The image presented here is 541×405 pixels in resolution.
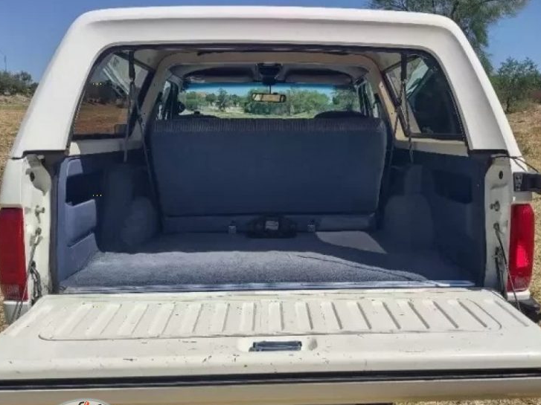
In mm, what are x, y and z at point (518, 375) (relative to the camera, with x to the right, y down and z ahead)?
(812, 569, 1781)

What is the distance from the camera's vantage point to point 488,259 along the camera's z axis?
2401 mm

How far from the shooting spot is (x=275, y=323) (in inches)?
82.7

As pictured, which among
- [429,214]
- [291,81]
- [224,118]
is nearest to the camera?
[429,214]

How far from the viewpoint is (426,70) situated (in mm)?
3101

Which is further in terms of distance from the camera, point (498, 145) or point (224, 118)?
point (224, 118)

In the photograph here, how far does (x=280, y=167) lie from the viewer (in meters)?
3.77

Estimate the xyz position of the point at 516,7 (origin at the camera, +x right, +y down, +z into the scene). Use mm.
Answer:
(10921, -8651, 24078)

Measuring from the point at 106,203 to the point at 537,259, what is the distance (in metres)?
4.62

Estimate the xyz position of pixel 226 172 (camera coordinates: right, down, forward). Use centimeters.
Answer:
(-29, -20, 375)

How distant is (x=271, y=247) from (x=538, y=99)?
4680cm

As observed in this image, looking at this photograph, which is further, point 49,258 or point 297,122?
point 297,122

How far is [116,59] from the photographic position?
3.13 m

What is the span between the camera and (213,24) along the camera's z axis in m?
2.30

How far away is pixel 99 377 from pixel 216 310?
22.2 inches

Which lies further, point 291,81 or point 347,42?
point 291,81

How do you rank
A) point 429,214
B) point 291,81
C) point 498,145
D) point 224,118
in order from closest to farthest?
point 498,145 → point 429,214 → point 224,118 → point 291,81

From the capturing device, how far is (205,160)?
3709 millimetres

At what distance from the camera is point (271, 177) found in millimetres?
3782

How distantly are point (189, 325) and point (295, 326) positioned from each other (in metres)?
0.39

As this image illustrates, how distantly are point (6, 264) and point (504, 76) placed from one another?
37.0 metres

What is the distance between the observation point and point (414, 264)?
2907mm

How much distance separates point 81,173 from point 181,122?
0.92m
